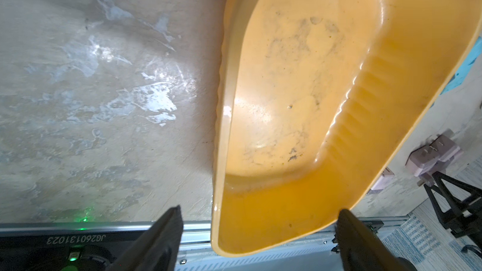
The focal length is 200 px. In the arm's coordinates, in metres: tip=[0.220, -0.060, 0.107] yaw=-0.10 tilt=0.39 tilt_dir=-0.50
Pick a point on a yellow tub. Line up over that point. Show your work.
Yellow tub: at (354, 19)
Going straight down, the gripper lands at: (223, 107)
Offset right in the image: about 0.112 m
Offset up in the image: about 0.057 m
Image right, in the arm's axes = (cos(yaw), sin(yaw)) = (cos(-0.10), sin(-0.10)) = (0.995, -0.100)
Image up, in the arm's axes = (-sin(yaw), cos(yaw)) = (0.100, 0.995)
Move = offset right * image right + offset up * image up = 0.112 * (0.995, -0.100) + 0.057 * (0.100, 0.995) = (0.117, 0.046) m
Goal = tip + move = (0.220, -0.060) + (0.117, 0.046) = (0.337, -0.014) m
Length of the move = sqrt(0.117^2 + 0.046^2) = 0.126 m
Already lined up (within 0.02 m)? 0.126 >= 0.02, so no
